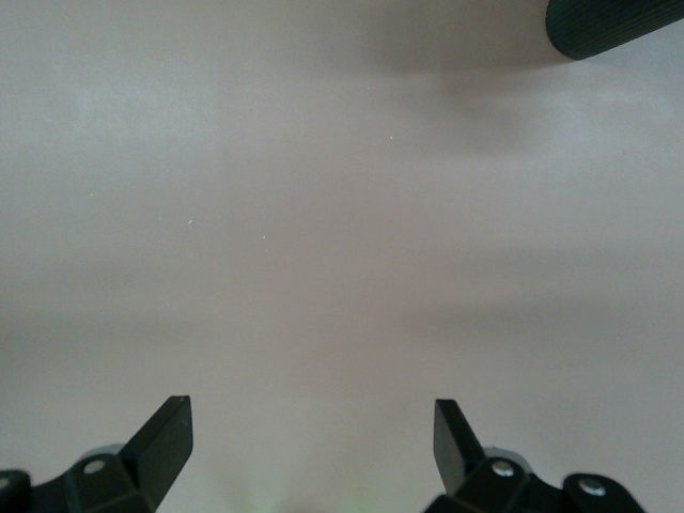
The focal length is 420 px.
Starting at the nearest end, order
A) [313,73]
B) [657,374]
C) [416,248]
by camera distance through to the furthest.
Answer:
[313,73] → [416,248] → [657,374]

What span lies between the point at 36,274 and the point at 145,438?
1.869ft

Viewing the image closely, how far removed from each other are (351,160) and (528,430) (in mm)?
485

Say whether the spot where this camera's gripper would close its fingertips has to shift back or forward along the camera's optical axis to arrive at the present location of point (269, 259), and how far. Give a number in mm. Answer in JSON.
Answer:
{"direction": "forward", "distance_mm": 397}

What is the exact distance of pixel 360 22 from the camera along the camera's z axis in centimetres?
49.8

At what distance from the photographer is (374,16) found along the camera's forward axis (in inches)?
19.55

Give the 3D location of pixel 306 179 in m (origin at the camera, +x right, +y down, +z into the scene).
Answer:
(-0.050, -0.103, 0.538)

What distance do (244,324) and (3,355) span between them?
0.35 meters

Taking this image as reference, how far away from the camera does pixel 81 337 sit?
58.1 centimetres

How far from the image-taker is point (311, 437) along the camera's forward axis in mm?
625

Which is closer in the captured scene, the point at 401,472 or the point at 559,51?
the point at 559,51

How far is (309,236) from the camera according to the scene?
0.56 m

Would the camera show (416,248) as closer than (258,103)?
No

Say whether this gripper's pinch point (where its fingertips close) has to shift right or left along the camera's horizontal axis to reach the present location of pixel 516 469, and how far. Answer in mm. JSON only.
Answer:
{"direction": "right", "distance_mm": 53}

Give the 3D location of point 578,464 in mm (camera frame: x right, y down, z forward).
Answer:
(369, 325, 645)

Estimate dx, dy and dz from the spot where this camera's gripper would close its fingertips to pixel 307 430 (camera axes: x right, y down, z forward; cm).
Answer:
(-4.6, 20.0, 45.8)

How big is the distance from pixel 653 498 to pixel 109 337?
2.883 feet

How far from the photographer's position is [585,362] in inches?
23.85

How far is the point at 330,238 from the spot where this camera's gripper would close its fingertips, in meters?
0.40

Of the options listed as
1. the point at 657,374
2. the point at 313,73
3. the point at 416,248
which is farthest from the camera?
the point at 657,374

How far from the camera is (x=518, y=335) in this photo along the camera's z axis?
1.948ft

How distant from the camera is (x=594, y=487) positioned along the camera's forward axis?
0.09 metres

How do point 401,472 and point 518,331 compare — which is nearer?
point 518,331

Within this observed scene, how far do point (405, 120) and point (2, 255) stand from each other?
1.857 ft

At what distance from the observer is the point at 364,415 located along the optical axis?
2.027 ft

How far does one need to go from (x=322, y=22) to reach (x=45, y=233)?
45.2 centimetres

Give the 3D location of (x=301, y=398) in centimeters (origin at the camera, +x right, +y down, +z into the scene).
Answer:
(-6.3, 20.7, 60.9)
